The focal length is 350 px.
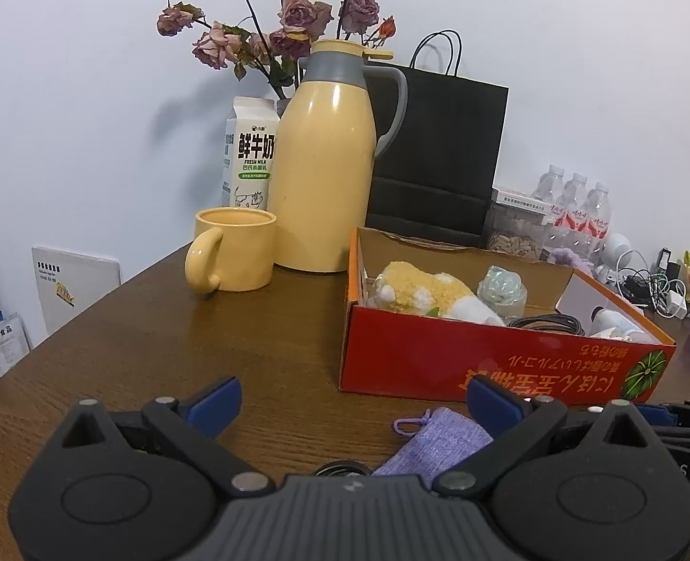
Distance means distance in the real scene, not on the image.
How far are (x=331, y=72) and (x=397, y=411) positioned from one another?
0.396m

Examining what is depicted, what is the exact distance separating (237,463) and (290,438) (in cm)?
14.8

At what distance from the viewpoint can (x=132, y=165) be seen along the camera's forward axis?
27.62 inches

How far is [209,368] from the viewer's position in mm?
250

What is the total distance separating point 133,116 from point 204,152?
22.6 cm

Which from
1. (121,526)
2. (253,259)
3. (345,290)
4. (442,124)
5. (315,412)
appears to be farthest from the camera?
(442,124)

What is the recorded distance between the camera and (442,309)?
30.5cm

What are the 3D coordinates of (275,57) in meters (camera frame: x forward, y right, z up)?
(0.521, -0.123, 0.388)

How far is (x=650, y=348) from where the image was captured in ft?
0.734

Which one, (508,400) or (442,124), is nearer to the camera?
(508,400)

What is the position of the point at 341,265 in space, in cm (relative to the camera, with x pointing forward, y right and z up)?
(46.5, -0.5, 1.9)

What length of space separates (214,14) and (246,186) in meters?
0.449

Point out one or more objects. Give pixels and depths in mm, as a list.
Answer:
- black paper bag (437, 150): 542 mm
- yellow mug (233, 253): 360 mm
- yellow jug (321, 164): 417 mm
- purple cloth (437, 441): 198 mm
- milk carton (250, 152): 506 mm

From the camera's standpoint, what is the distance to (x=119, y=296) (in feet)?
1.073

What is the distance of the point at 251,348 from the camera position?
28.5 centimetres

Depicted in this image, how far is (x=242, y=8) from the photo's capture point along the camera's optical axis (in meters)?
0.559

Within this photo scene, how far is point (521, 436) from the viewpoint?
71 millimetres

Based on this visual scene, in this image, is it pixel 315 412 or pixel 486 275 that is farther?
pixel 486 275
